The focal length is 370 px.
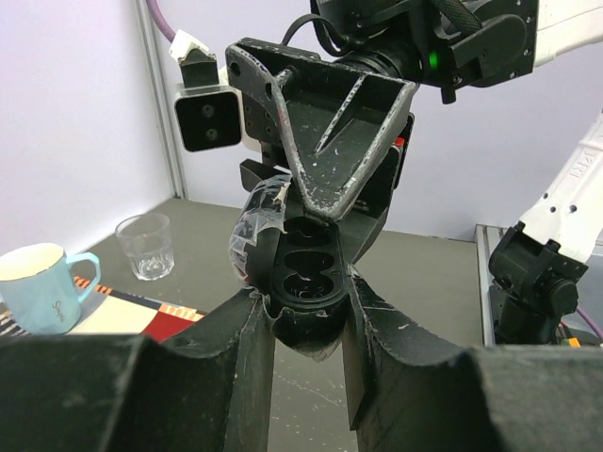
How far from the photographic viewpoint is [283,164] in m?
0.248

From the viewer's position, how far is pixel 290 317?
0.108 metres

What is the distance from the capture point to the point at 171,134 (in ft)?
2.940

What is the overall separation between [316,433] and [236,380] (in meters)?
0.370

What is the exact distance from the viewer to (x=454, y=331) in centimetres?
49.9

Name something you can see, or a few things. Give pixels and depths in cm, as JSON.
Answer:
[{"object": "open charging case", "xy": [306, 273], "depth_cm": 12.5}]

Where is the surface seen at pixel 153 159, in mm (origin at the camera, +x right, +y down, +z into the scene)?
(-370, -162, 884)

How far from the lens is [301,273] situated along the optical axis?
125 millimetres

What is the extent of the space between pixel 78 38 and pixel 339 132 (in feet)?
2.384

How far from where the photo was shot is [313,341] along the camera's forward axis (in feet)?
0.367

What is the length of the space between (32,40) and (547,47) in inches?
28.47

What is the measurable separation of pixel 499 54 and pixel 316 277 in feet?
0.715

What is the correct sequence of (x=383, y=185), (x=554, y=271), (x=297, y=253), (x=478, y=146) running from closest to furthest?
(x=297, y=253), (x=383, y=185), (x=554, y=271), (x=478, y=146)

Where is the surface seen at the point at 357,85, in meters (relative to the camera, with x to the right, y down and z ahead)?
(0.023, -0.065, 0.167)

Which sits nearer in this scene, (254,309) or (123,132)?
(254,309)

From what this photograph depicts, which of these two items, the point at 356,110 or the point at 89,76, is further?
the point at 89,76

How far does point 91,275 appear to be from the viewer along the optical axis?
622 millimetres

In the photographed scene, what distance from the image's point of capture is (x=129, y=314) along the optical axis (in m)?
0.532
